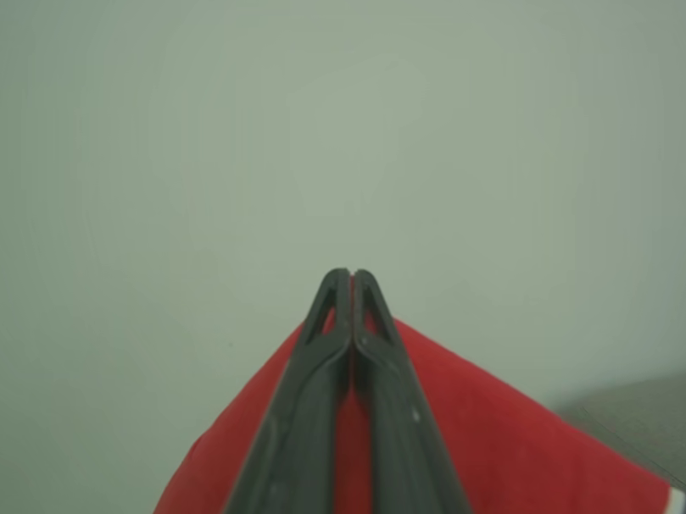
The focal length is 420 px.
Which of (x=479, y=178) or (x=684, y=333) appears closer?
(x=479, y=178)

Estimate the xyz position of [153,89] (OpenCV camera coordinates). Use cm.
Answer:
(-19.0, -17.0, 41.6)

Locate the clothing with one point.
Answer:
(522, 453)

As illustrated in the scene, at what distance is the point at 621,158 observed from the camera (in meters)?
0.599

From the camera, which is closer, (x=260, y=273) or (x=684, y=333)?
(x=260, y=273)

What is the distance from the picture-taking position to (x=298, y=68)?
17.64 inches

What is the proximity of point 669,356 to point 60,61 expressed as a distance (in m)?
1.055

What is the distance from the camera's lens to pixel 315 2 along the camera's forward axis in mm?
434

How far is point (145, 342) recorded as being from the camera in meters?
0.481

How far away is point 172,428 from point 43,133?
370 mm

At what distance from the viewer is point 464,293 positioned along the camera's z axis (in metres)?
0.592

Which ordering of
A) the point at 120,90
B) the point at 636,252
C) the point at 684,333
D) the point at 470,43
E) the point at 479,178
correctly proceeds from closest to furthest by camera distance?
the point at 120,90
the point at 470,43
the point at 479,178
the point at 636,252
the point at 684,333

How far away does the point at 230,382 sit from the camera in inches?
20.60

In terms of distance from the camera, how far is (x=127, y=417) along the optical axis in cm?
49.6

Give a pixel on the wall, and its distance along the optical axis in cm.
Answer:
(345, 115), 47.6 cm

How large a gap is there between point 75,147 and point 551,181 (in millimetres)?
591

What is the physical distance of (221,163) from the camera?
0.454 meters

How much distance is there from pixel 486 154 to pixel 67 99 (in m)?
0.481

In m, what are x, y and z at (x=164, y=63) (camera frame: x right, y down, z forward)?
(-0.178, -0.195, 0.412)
